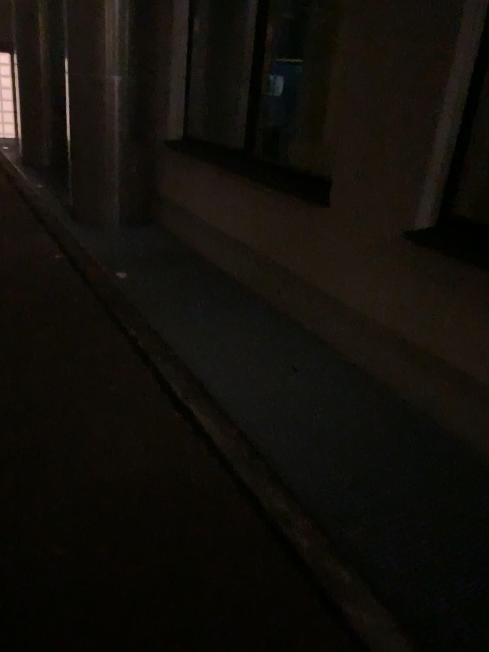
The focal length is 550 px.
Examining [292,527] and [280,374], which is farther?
[280,374]

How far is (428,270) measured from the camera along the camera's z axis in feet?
8.52

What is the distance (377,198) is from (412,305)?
601mm

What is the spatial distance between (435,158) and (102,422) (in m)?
1.92

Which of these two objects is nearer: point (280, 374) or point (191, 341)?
point (280, 374)

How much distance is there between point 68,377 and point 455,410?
6.15ft

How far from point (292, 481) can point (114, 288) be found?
2.19 m

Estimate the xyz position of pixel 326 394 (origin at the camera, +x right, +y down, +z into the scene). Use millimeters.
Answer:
(417, 384, 2756)

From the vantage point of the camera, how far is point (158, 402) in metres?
2.58

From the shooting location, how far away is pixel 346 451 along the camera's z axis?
92.0 inches

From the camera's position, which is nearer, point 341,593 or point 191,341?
point 341,593

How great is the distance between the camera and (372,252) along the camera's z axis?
115 inches

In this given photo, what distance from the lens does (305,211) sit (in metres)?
3.42

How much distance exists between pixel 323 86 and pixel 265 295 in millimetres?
1581

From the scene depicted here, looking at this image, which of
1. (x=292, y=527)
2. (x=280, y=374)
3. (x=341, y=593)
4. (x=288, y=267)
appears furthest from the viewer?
(x=288, y=267)

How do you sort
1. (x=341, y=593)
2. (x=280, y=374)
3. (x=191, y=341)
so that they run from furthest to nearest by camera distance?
(x=191, y=341) > (x=280, y=374) > (x=341, y=593)

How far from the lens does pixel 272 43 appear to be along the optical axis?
399 cm

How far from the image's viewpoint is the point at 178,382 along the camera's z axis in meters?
2.76

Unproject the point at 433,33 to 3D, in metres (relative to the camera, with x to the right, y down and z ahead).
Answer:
(0.84, -1.27, 2.42)

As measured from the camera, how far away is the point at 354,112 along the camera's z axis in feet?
9.66

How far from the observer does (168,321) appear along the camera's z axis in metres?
3.40

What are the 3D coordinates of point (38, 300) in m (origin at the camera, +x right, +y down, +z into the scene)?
(-1.35, -0.12, 3.59)

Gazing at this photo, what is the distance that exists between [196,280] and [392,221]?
176cm
